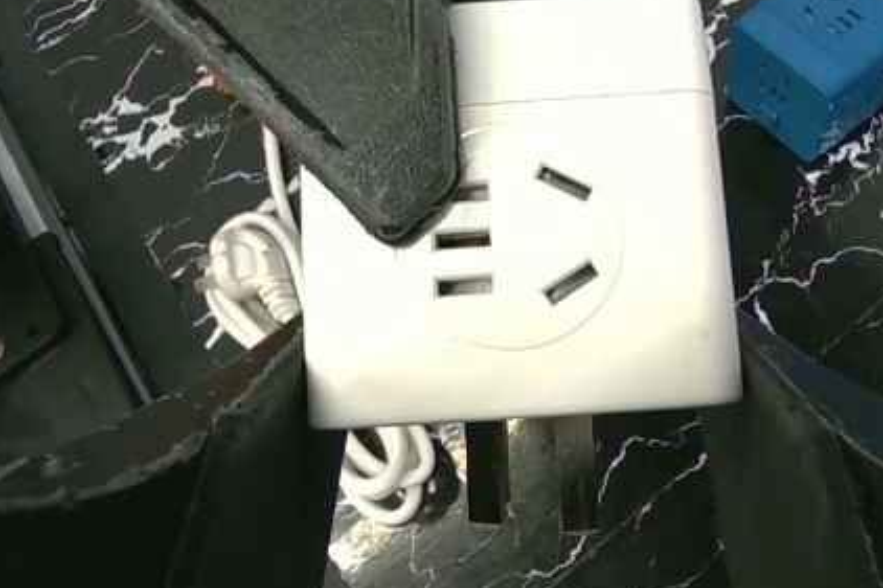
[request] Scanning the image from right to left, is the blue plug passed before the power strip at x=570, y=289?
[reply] Yes
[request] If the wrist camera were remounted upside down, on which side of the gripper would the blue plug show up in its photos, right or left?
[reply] Left
